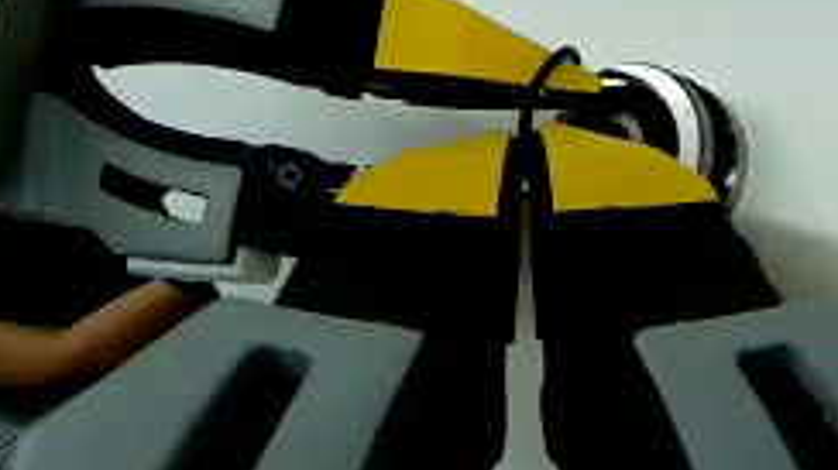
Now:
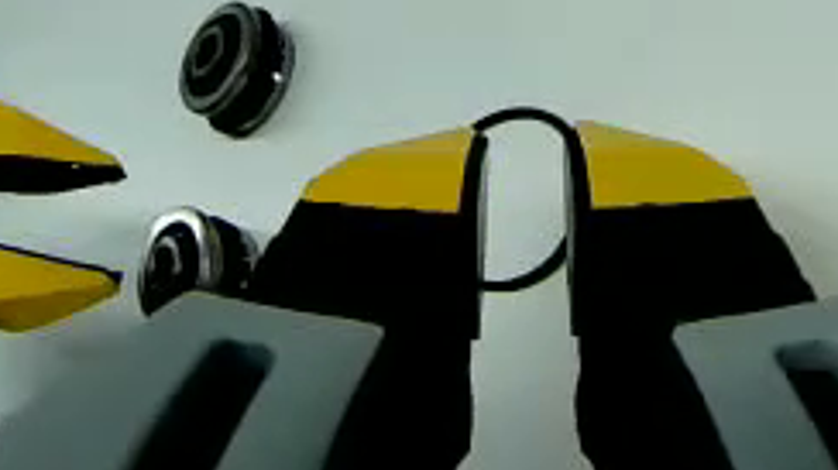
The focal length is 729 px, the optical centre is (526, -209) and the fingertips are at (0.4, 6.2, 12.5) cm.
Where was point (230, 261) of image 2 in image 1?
[717, 131]
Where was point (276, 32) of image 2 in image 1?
out of view
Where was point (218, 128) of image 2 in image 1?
out of view
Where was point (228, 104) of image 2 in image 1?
out of view
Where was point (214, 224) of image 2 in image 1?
[690, 85]
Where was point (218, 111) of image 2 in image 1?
out of view
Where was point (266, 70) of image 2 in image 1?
out of view
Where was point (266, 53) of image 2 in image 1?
out of view
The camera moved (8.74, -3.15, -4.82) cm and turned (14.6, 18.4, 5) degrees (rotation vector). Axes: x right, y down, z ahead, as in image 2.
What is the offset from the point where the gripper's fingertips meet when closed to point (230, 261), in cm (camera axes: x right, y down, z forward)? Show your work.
In image 1: (717, 131)
Lens distortion: too large to triangulate
Depth ≈ 15.7 cm
Right of the camera ≈ -8.1 cm
Down from the camera ≈ 12.8 cm
Offset = (right, down, depth) − fingertips = (-8.1, 12.8, 15.7) − (0.4, 6.2, 12.5) = (-8.5, 6.6, 3.2) cm
Between the fingers? no
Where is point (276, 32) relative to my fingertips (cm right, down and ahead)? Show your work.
In image 1: out of view, so can't triangulate
Depth ≈ 21.7 cm
Right of the camera ≈ -8.1 cm
Down from the camera ≈ 7.8 cm
Offset = (right, down, depth) − fingertips = (-8.1, 7.8, 21.7) − (0.4, 6.2, 12.5) = (-8.5, 1.6, 9.2) cm
Between the fingers? no
